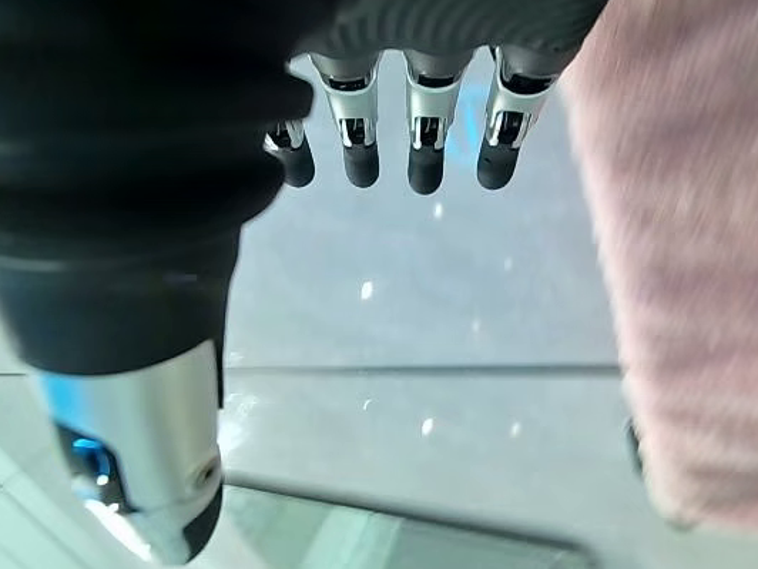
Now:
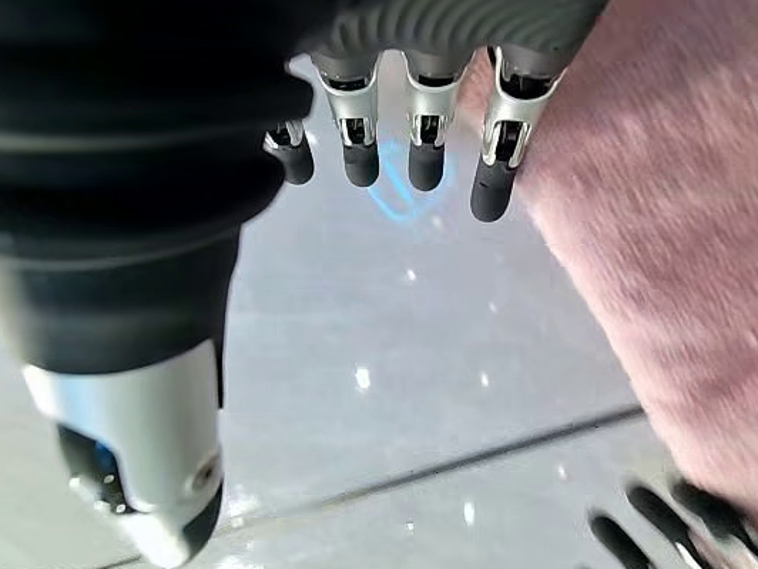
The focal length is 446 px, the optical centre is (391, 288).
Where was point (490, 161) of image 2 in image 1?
moved
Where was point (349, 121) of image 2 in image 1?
on the gripper
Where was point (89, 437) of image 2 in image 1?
on the gripper
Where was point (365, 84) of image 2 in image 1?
on the gripper
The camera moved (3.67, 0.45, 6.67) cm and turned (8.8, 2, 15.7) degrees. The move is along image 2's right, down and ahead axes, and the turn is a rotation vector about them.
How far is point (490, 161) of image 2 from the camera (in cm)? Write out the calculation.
Same point in image 1: it moved, so can't triangulate
Estimated depth ≈ 15.8 cm
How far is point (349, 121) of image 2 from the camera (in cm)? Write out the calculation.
Same point in image 1: it moves with the camera, so can't triangulate
Estimated depth ≈ 14.7 cm
